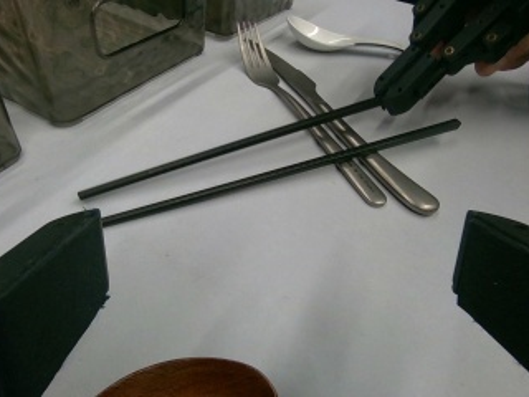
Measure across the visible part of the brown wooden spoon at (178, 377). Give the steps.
True size: about 4.5 cm
Endpoints: (123, 377), (265, 377)
Apparent size = 265 - 123 = 142 px
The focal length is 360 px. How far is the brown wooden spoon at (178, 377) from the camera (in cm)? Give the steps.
Distance from the camera = focal length * true size / apparent size = 360 * 4.5 / 142 = 11.4 cm
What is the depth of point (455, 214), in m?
0.203
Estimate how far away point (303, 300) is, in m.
0.154
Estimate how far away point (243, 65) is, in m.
0.288
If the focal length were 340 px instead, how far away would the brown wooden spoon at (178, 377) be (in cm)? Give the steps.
Distance from the camera = focal length * true size / apparent size = 340 * 4.5 / 142 = 10.8 cm
